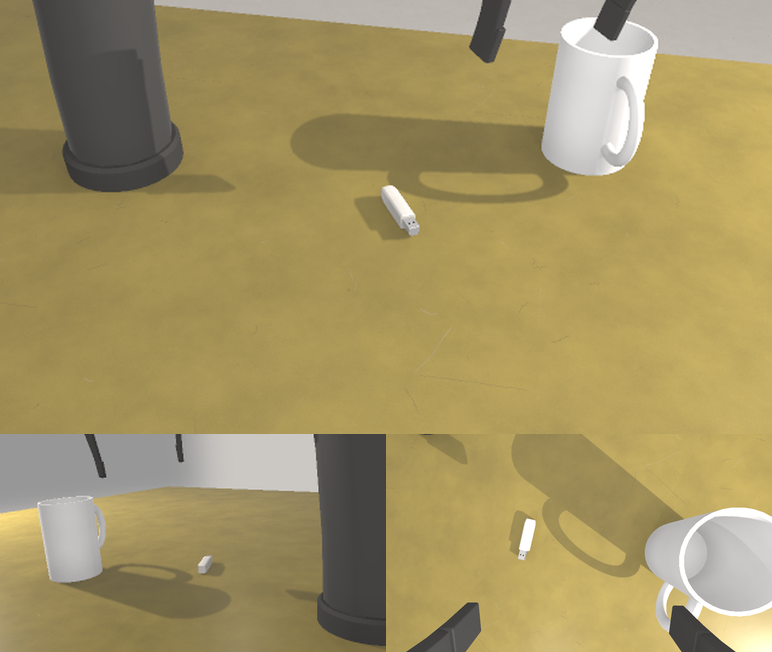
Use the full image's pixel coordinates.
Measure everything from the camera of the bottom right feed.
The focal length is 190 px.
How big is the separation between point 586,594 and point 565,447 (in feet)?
0.608

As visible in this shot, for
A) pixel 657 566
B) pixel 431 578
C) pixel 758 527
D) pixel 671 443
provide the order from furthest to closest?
pixel 431 578 → pixel 671 443 → pixel 657 566 → pixel 758 527

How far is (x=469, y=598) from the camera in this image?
10.09 inches

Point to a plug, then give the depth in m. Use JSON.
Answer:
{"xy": [526, 538], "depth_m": 0.234}

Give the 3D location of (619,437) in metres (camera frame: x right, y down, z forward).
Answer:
(0.049, -0.128, 0.232)

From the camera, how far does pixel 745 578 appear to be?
15.5 centimetres

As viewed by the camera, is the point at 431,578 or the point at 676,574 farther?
the point at 431,578

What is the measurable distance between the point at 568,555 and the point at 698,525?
14.9 cm

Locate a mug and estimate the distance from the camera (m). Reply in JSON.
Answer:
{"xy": [714, 562], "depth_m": 0.202}

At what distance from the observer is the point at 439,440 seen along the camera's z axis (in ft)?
0.849

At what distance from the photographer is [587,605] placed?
0.239 m

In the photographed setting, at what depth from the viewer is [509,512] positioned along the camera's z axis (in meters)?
0.249

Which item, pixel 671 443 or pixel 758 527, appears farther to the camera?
pixel 671 443

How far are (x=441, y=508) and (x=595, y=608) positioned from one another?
0.243 metres

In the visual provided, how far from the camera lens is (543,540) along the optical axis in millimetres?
244

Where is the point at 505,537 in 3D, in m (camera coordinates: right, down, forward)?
(-0.095, -0.007, 0.250)

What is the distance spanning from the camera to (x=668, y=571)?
0.155 metres

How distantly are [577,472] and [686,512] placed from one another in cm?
13.7

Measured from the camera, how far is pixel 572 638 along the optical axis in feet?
0.791
